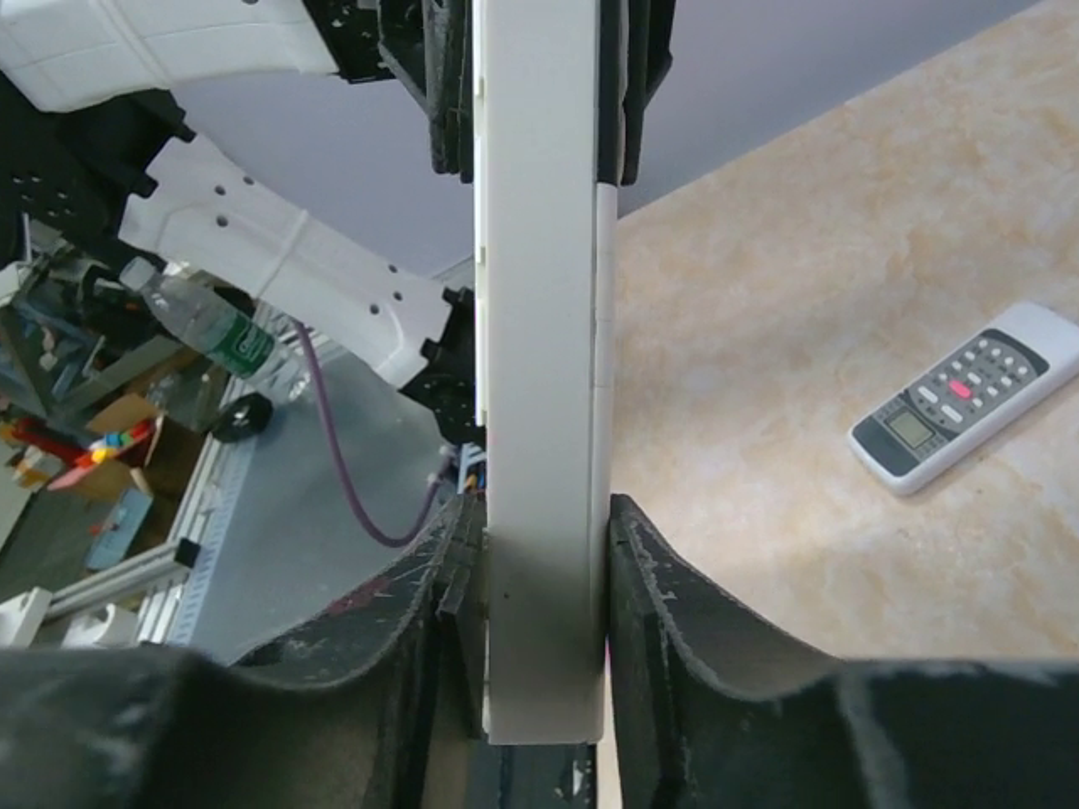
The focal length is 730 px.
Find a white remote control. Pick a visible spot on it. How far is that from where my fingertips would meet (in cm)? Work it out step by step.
Where the fingertips would meet: pixel (545, 510), depth ≈ 14.9 cm
White remote control: pixel (1034, 349), depth ≈ 39.9 cm
Ahead = object depth - fingertip depth = 39.9 - 14.9 = 25.0 cm
Right of the fingertips ≈ 26.3 cm
Down from the fingertips ≈ -5.3 cm
Distance = √(ahead² + right² + down²) = √(25.0² + 26.3² + (-5.3)²) = 36.7 cm
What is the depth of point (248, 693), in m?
0.04
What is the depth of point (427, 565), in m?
0.10
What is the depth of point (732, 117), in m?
0.71
